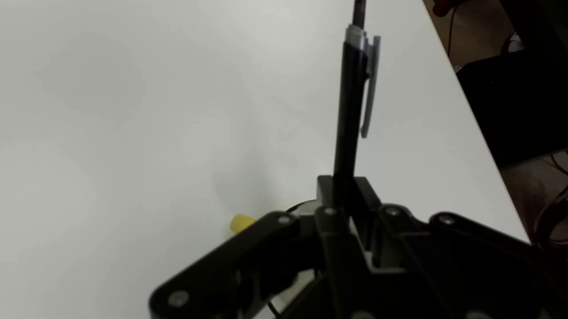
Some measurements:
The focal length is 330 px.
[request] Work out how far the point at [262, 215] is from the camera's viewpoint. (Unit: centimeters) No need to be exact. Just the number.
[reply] 33
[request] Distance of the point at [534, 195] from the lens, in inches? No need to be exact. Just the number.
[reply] 47
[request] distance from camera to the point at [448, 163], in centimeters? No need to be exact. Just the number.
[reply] 36
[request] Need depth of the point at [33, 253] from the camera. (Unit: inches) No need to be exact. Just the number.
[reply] 12
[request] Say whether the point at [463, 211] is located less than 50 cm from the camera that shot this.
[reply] Yes
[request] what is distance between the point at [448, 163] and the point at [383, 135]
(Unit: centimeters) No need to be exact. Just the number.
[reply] 8
